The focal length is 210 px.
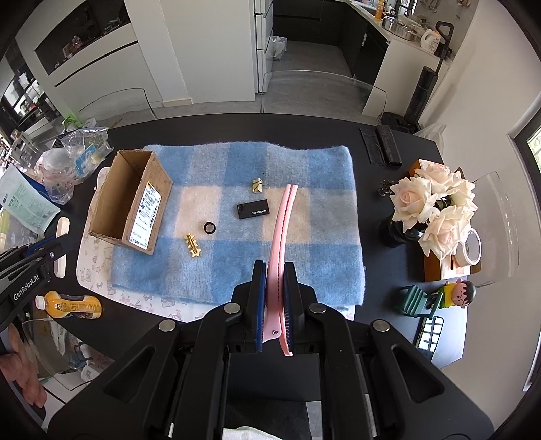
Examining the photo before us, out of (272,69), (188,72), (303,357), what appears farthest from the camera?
(272,69)

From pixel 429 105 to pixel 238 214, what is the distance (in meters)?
1.839

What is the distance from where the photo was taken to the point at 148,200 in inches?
14.76

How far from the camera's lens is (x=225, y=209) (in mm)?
460

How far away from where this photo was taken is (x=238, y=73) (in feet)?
4.496

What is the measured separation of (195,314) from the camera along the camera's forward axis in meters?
0.400

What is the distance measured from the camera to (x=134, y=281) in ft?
1.267

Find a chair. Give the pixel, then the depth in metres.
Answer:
[414, 301], 0.364 metres

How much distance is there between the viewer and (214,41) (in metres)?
1.065

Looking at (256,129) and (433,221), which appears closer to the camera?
(433,221)

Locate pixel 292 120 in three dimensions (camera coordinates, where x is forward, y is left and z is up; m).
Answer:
(0.587, -0.064, 0.287)

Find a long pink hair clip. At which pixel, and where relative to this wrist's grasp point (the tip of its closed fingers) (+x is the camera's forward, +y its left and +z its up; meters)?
(280, 230), offset (-0.005, -0.004, 0.027)

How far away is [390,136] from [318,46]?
262.0 cm

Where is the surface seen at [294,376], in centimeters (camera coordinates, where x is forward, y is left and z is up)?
(34.9, -5.0, -34.8)

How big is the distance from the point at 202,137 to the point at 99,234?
395 millimetres

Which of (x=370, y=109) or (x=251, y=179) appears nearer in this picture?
(x=251, y=179)

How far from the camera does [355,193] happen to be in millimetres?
467

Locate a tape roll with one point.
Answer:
(471, 246)

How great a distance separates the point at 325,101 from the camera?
1.663m

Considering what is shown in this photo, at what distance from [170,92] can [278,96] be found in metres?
1.010
